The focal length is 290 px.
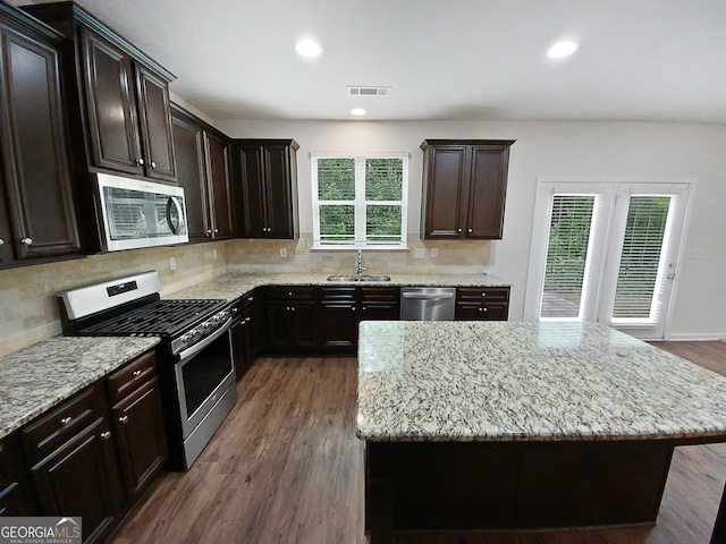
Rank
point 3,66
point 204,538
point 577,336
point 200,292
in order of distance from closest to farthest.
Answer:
1. point 3,66
2. point 204,538
3. point 577,336
4. point 200,292

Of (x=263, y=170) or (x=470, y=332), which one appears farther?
(x=263, y=170)

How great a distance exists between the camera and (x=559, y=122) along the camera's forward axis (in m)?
3.51

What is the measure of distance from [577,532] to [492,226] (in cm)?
271

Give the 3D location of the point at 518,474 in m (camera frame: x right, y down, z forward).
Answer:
(0.71, 0.92, 1.31)

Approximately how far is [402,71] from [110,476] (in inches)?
126

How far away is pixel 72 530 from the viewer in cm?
122

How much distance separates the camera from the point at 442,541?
1.40 meters

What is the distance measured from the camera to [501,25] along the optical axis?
177 cm

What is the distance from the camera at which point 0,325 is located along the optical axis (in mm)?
1450

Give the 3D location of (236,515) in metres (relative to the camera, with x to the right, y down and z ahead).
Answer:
(-0.70, 1.34, 1.59)

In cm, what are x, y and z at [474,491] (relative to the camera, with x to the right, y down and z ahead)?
(52, 101, 133)

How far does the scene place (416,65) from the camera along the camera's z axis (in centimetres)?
225

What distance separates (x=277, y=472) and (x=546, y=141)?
172 inches

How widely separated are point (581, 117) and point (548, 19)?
2.20 m

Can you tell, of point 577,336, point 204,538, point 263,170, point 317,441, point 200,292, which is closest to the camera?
point 204,538

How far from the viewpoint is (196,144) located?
8.86 feet

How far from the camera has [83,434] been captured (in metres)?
1.25

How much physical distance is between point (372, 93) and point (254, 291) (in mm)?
2343

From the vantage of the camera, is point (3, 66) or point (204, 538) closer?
point (3, 66)

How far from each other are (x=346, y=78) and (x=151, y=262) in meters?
2.31

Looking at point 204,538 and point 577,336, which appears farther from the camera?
point 577,336

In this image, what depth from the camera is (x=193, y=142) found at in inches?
104
